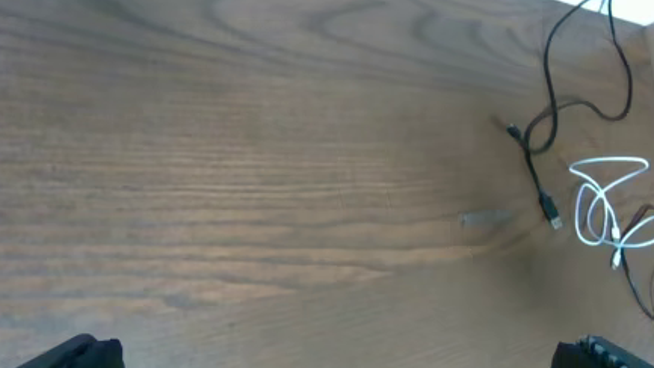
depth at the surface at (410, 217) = 48.6 cm
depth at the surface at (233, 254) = 38.6 cm
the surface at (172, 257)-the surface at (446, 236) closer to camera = the surface at (172, 257)
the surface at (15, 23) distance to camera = 34.3 cm
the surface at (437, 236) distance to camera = 50.0 cm
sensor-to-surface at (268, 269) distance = 39.8 cm
